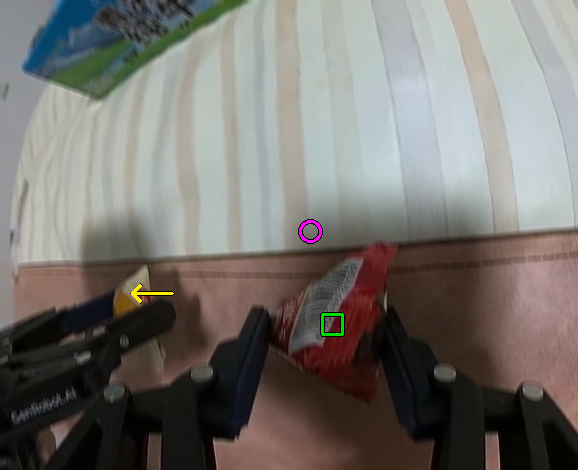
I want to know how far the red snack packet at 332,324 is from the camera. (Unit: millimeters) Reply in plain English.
89 mm.

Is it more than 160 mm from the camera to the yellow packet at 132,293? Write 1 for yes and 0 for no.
1

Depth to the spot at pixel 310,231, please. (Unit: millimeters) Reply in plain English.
163 mm.

